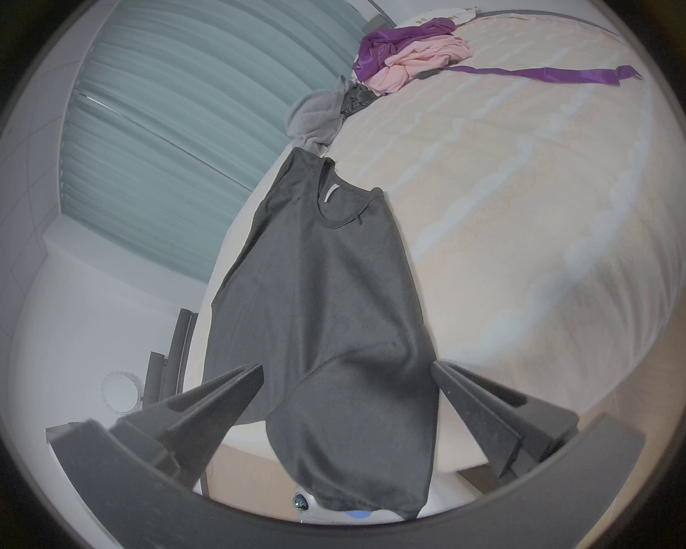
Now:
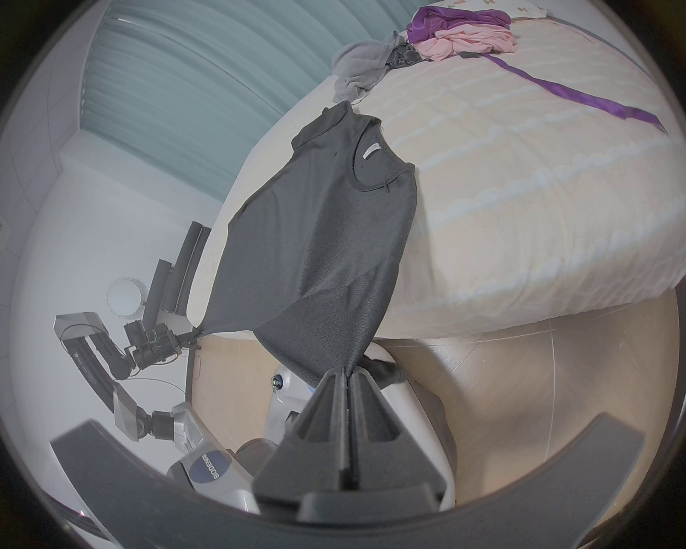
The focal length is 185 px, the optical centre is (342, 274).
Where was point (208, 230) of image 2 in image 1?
[196, 315]
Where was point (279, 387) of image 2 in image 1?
[304, 508]
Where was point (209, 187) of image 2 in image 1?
[193, 271]
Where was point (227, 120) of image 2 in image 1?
[199, 203]
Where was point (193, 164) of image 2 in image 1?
[173, 250]
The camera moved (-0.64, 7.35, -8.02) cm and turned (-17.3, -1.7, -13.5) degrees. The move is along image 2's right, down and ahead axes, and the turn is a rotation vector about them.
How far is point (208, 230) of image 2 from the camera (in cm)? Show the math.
Same point in image 1: (196, 315)
Lens distortion: too large to triangulate
Estimated depth: about 209.3 cm
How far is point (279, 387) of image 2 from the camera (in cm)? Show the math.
Same point in image 1: (304, 508)
Lens distortion: too large to triangulate
Estimated depth: about 42.5 cm
